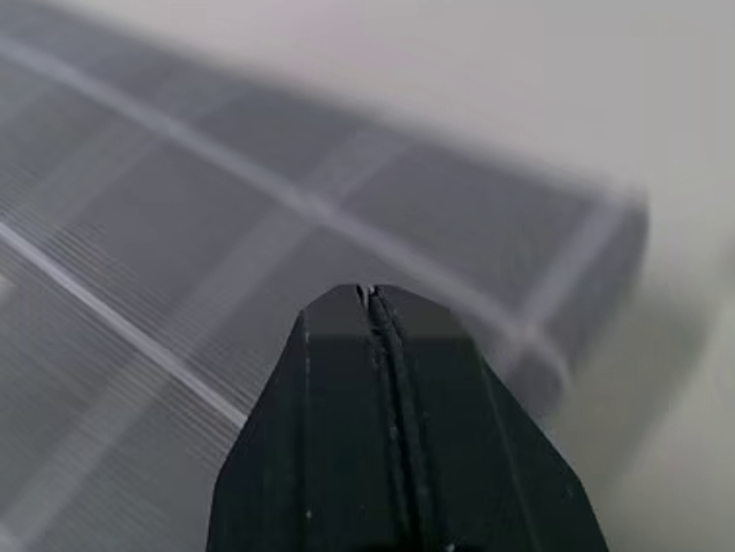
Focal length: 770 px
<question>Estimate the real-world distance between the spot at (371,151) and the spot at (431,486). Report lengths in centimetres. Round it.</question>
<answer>about 11 centimetres</answer>
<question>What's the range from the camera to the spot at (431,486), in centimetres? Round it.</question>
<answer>about 6 centimetres</answer>
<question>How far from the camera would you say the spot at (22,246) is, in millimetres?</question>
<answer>about 152 millimetres</answer>
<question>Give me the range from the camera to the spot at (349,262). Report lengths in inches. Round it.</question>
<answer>about 5 inches</answer>
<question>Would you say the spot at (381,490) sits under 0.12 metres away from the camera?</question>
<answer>yep</answer>
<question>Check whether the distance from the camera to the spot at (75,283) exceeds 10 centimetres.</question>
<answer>yep</answer>
